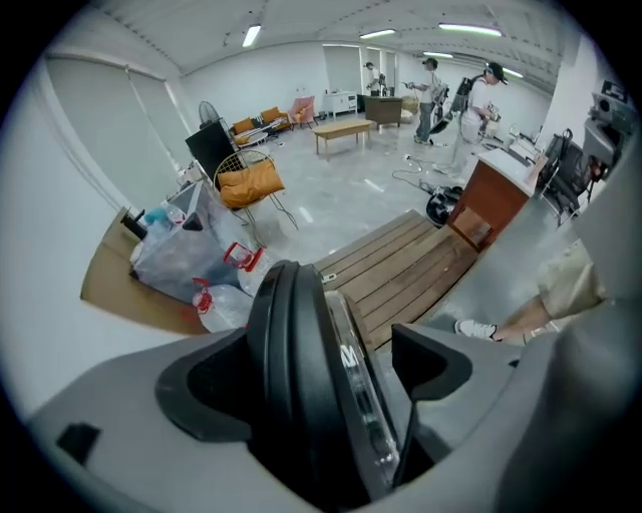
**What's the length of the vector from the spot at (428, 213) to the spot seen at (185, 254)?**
approx 71.4 inches

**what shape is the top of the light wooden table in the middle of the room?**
it's rectangular.

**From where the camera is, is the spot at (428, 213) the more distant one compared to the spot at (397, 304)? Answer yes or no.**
Yes

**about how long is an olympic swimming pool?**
an olympic pool is 50 metres long.

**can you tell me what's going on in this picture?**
it's a wide view of a white room with a shiny floor, where a few people stand among chairs, tables and equipment, with a gripper in the foreground.

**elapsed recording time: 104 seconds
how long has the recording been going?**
it's been going for 104 seconds.

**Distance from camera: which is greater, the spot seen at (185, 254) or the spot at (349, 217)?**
The farther one is the spot at (349, 217).

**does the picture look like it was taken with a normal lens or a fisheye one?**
it looks like a fisheye lens, with curved lines and dark corners.

